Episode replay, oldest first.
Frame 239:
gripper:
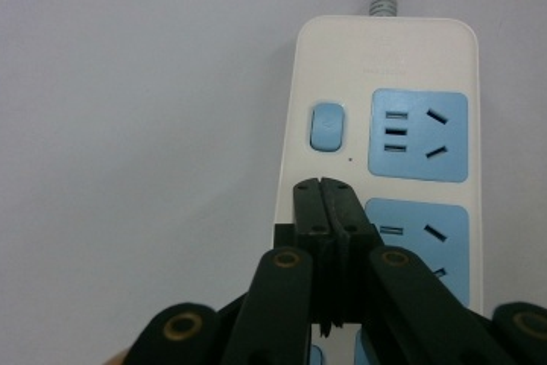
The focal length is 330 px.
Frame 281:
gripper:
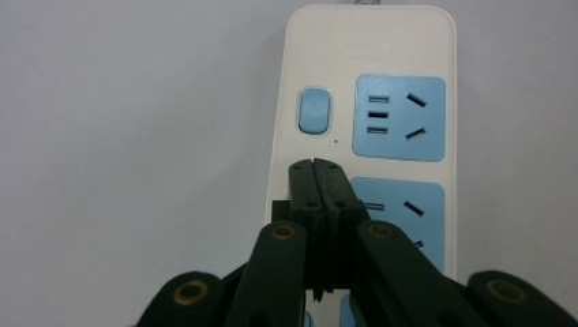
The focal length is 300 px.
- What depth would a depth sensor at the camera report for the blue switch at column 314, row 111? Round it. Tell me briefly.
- Roughly 12 cm.
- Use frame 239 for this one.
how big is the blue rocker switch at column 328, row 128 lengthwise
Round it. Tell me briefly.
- close to 2 cm
